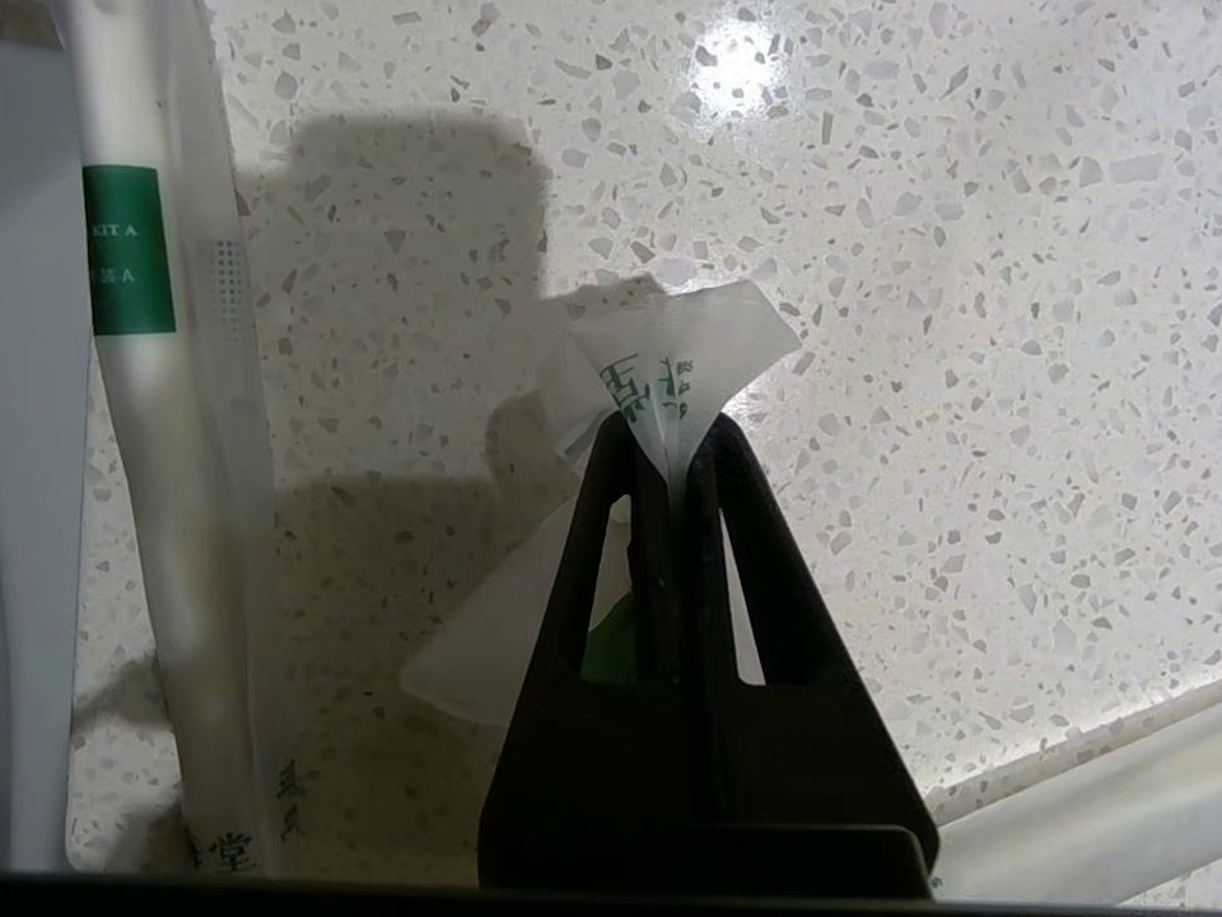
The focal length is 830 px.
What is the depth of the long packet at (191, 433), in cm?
15.5
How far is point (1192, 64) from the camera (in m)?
0.170
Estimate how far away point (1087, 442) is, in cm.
18.3
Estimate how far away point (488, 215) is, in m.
0.168
